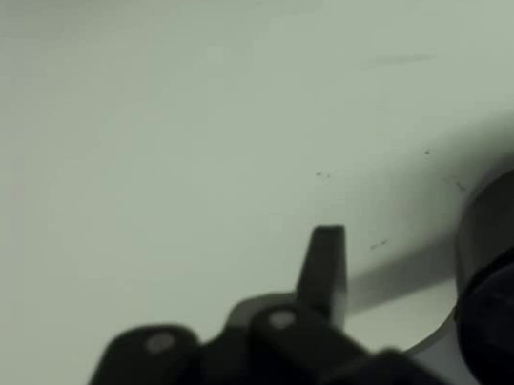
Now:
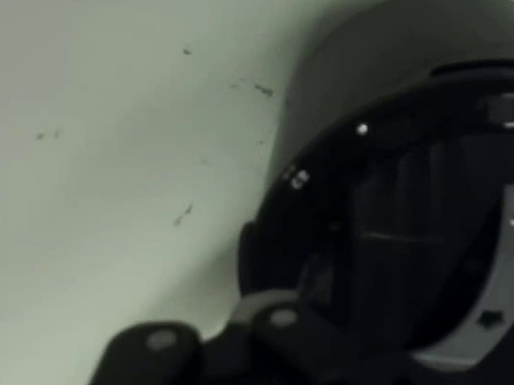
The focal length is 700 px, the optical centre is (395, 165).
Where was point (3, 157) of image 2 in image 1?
[289, 179]
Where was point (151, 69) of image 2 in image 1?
[401, 155]
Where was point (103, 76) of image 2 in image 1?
[371, 151]
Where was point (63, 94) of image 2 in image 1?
[343, 154]
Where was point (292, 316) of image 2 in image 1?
on the gripper
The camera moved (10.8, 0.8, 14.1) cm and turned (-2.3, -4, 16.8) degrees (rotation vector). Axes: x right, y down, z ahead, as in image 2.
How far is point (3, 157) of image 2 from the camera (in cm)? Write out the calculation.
Match in image 1: (289, 179)
Lens distortion: small
Corrected for the turn = (289, 179) rotated by (2.3, 4, -16.8) degrees = (342, 174)
Shift in x = 342 - 3 = 339 px
Pixels from centre = 342 - 395 = -53 px
Depth = (focal length · move right - pixels from centre · move ahead) / shift = (700 · 10.8 - (-53) · 14.1) / 339 = (7560 - (-747.3)) / 339 = 8307.3 / 339 = 24.5 cm
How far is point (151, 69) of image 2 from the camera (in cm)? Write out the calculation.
Match in image 1: (401, 155)
Lens distortion: small
Corrected for the turn = (401, 155) rotated by (2.3, 4, -16.8) degrees = (442, 119)
Shift in x = 442 - 151 = 291 px
Pixels from centre = 442 - 395 = 47 px
Depth = (focal length · move right - pixels from centre · move ahead) / shift = (700 · 10.8 - 47 · 14.1) / 291 = (7560 - 662.7) / 291 = 6897.3 / 291 = 23.7 cm
